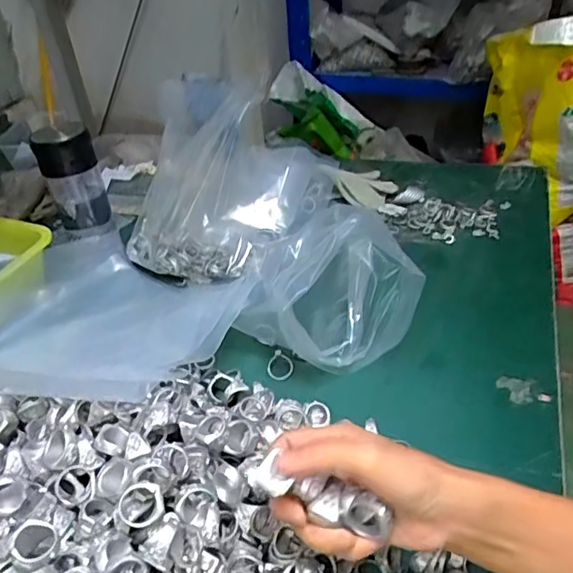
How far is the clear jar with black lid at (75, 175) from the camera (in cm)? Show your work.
Edges: (54, 125), (89, 228)
Actual size ≈ 13.9 cm
Size in pixels = √((89 − 54)² + (228 − 125)²) = 109 px
Focal length ≈ 550 px
Depth = focal length × actual size / size in pixels = 550 × 13.9 / 109 = 70.1 cm
